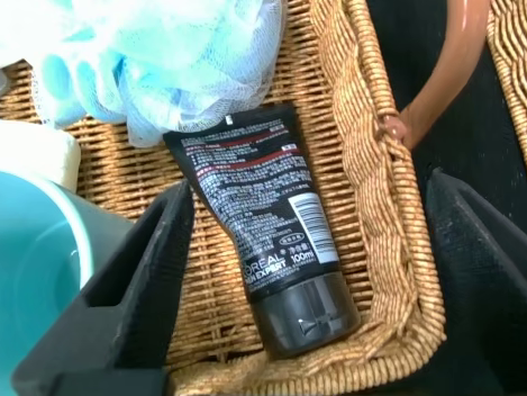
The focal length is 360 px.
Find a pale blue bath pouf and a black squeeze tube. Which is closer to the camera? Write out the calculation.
Pale blue bath pouf: pixel (163, 56), depth: about 15.1 cm
Black squeeze tube: pixel (264, 214), depth: about 17.8 cm
Compare the depths: 15.1 < 17.8
Closer to the camera: pale blue bath pouf
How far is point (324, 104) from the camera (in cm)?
22.8
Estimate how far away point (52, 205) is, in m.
0.146
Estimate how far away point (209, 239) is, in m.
0.210
